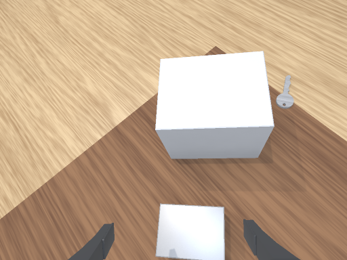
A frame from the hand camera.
- foreground pick, the box located at x=214, y=106 vs the key located at x=284, y=95: box
- depth at the block located at x=191, y=232 (centimeters): 22
- camera range to the point at x=43, y=100 (centimeters): 37
- the point at x=30, y=257 camera distance (centimeters): 28
